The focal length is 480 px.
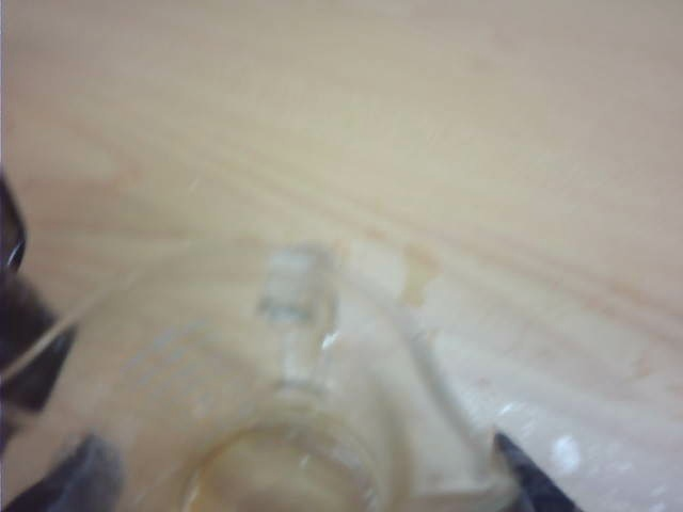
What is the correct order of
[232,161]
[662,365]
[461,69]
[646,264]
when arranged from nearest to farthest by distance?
[662,365], [646,264], [232,161], [461,69]

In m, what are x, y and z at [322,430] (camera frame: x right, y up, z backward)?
(-0.006, -0.044, -0.122)

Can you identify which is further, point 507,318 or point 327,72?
point 327,72

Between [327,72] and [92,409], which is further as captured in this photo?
[327,72]

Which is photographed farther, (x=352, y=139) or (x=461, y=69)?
(x=461, y=69)

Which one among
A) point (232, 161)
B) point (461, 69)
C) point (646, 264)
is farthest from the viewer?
point (461, 69)

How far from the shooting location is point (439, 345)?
137mm

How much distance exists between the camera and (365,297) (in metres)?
0.148

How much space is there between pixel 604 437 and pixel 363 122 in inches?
5.79

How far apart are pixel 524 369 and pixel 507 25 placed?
206 mm

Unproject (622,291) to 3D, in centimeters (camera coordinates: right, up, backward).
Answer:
(8.2, -1.1, -14.6)

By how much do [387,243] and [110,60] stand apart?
0.623 feet

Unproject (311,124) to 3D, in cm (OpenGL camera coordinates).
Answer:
(-1.6, 5.6, -20.9)

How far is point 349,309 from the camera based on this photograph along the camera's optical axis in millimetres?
146

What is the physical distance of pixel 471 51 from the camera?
0.804 ft

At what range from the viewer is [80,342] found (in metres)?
0.144

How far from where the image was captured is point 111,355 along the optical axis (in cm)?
14.1

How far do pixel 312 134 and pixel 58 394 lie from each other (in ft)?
0.427

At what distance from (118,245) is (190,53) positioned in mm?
134

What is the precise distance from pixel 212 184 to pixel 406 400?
0.362ft

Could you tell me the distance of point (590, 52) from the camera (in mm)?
240

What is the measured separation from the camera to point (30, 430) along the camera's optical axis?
0.127 metres

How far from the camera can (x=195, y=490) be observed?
0.400 feet
